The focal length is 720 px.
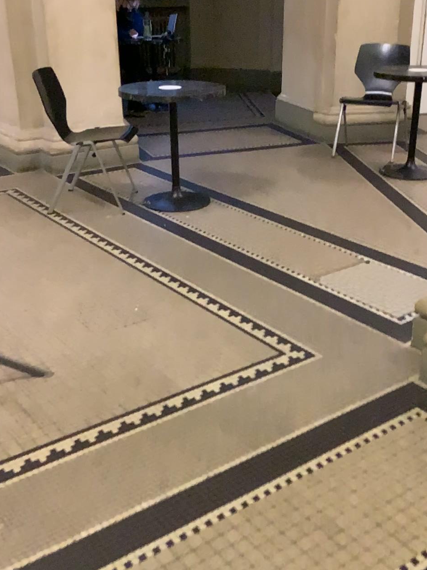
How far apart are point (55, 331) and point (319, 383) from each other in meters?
1.11

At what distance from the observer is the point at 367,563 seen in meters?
1.77

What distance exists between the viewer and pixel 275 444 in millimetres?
2244

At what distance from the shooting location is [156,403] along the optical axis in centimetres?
248

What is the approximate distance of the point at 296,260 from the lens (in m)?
3.62

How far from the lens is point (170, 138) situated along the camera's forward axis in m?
4.49

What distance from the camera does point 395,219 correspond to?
4.16 m

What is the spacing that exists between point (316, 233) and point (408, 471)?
2.07 metres

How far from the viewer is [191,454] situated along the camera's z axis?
7.25ft

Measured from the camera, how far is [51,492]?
6.74ft

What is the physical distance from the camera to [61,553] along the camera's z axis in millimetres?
1832

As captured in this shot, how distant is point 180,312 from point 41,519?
51.9 inches

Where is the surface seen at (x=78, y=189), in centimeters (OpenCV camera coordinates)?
(-90, -64, 484)

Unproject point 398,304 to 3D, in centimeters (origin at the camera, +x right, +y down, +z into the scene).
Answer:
(80, 9, 310)

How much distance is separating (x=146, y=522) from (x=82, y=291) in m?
1.60

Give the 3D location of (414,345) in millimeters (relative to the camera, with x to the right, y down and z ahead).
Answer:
(754, 227, 2675)

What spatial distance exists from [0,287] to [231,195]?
181cm
